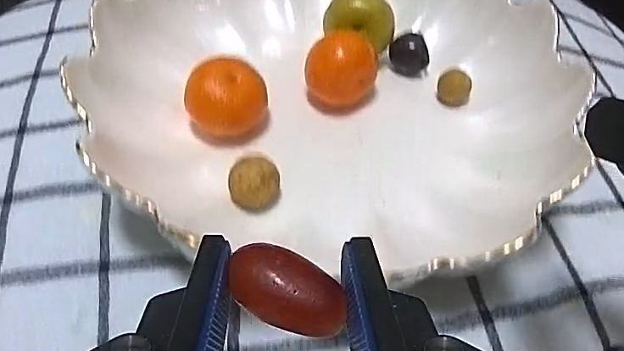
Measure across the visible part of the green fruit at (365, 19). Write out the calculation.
Physical size ≈ 4.5 cm
Edge pixels: (330, 3), (393, 33)
Apparent size = √((393 - 330)² + (33 - 3)²) = 70 px
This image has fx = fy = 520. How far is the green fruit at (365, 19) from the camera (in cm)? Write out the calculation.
Depth = focal length · physical size / apparent size = 520 · 4.5 / 70 = 33.4 cm
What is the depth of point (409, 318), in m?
0.088
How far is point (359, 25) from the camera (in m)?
0.322
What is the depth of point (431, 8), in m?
0.351
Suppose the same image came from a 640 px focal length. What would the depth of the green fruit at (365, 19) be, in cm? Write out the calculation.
Depth = focal length · physical size / apparent size = 640 · 4.5 / 70 = 41.1 cm
